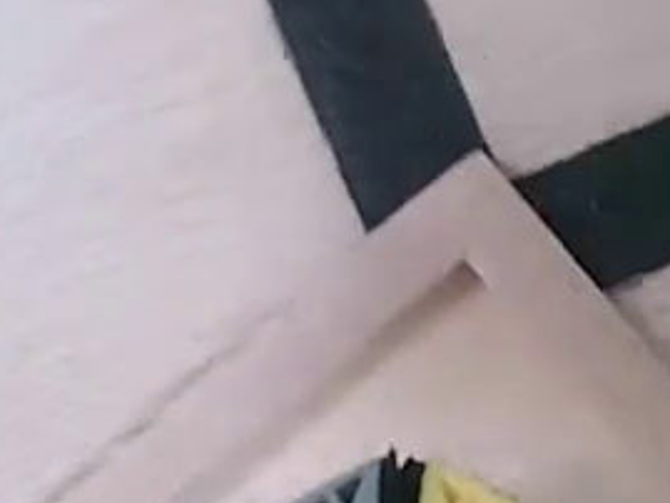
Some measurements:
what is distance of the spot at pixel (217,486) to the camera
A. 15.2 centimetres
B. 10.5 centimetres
A. 15.2 centimetres
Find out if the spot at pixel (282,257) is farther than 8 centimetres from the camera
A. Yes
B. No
A. Yes
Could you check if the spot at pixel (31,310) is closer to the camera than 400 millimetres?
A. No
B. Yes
B. Yes
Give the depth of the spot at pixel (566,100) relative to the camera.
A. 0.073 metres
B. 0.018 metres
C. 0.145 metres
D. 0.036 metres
C. 0.145 metres
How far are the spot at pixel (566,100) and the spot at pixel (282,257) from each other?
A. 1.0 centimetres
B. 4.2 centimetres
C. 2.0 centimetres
B. 4.2 centimetres
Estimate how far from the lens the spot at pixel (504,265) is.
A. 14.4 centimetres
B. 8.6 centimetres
A. 14.4 centimetres
